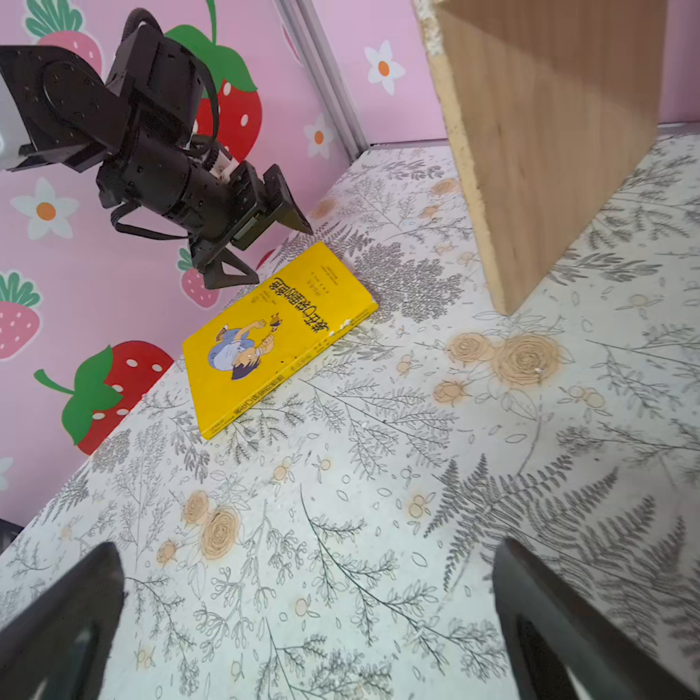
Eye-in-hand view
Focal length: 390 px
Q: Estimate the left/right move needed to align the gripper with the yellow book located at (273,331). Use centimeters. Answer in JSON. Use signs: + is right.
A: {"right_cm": -3.2}
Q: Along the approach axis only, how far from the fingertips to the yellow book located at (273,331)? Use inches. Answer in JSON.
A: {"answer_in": 12.2}
